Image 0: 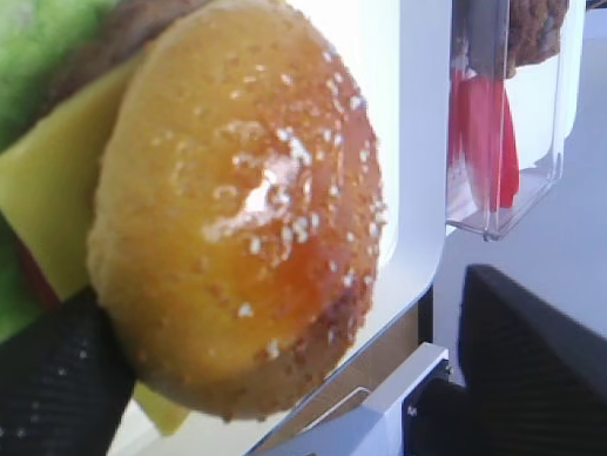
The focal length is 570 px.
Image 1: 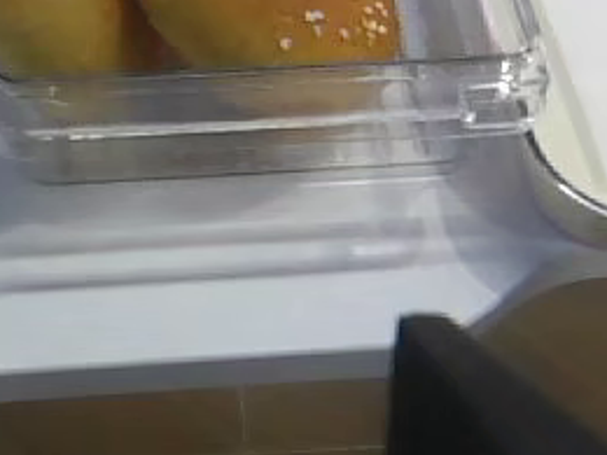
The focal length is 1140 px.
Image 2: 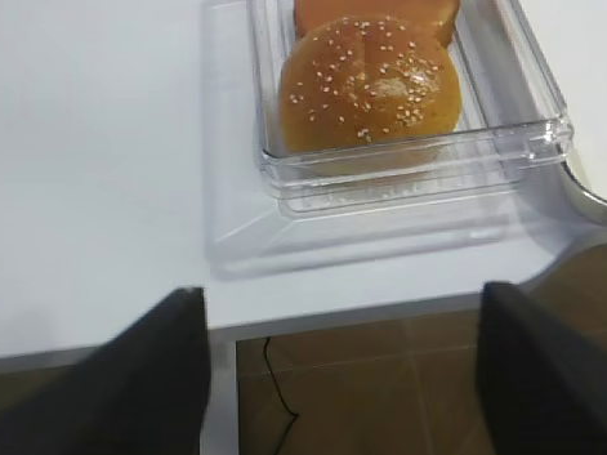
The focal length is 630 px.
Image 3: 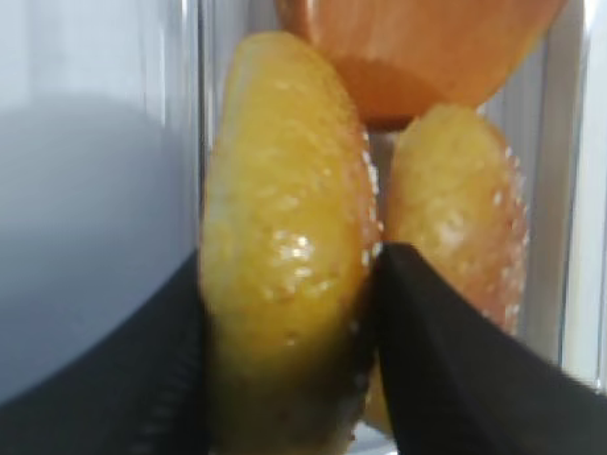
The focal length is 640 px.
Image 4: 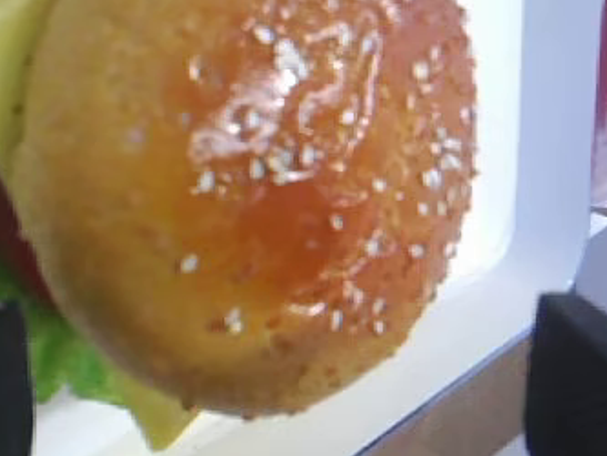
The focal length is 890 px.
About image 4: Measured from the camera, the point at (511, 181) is 13.4 inches away.
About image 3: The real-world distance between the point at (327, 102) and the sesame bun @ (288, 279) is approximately 1.3 inches.
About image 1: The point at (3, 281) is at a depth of 11.4 inches.
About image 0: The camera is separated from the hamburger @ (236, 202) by 3.7 inches.
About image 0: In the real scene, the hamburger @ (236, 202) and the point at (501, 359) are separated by 2.1 inches, point to point.
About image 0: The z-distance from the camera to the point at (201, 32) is 3.9 inches.
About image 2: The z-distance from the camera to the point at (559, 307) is 44.2 inches.
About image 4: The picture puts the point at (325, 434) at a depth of 9.7 inches.
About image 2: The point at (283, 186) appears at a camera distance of 10.6 inches.
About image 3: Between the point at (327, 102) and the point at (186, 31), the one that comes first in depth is the point at (327, 102).
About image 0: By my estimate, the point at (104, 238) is 3.7 inches from the camera.
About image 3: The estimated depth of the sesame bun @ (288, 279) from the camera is 3.9 inches.
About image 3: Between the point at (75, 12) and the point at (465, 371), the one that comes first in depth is the point at (465, 371).
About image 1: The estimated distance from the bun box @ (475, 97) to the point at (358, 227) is 2.0 inches.
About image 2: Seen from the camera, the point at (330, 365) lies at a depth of 43.2 inches.
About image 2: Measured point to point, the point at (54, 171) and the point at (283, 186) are 5.7 inches apart.
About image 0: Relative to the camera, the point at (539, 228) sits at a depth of 63.2 inches.
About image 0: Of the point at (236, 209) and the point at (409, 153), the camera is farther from the point at (409, 153).
